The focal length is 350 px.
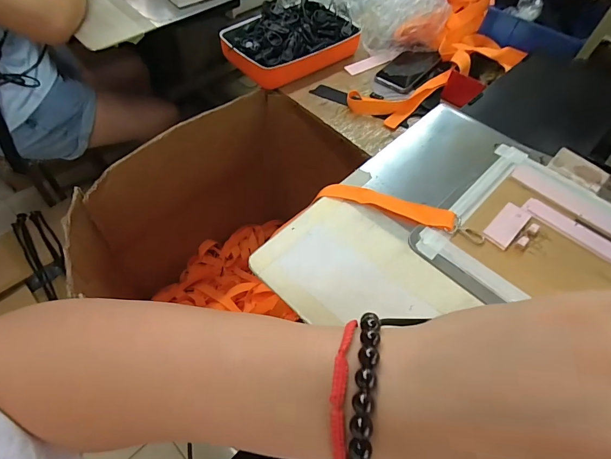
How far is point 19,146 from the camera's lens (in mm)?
840

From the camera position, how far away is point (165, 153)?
65.5 centimetres

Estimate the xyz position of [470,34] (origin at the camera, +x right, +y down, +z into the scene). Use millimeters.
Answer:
(333, -394, 760)

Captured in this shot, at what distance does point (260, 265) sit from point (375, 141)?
37.6cm

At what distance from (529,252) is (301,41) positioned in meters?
0.55

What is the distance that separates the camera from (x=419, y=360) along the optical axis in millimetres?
126

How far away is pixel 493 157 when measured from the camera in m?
0.50

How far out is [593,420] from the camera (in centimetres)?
9.4

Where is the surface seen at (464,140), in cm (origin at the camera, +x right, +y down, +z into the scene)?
(22.1, -12.4, 51.6)

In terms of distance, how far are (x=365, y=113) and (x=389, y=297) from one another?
42.1 centimetres

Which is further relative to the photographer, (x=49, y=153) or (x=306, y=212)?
(x=49, y=153)

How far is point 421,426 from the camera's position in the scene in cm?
11.7

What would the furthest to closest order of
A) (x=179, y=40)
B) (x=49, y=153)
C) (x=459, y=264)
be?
(x=179, y=40) → (x=49, y=153) → (x=459, y=264)

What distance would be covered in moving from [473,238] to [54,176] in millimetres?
1471

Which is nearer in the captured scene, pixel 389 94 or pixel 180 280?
pixel 389 94

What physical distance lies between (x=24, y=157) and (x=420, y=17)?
0.98 m

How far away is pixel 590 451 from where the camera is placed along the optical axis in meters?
0.09

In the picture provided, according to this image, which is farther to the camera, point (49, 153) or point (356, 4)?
point (49, 153)

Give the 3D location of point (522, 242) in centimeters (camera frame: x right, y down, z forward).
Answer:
(24.7, 1.6, 41.9)

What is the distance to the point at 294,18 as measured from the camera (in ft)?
2.41

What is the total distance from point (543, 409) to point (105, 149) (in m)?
1.66

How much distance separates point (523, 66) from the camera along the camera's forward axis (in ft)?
2.34

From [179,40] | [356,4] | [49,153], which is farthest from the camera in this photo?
[179,40]
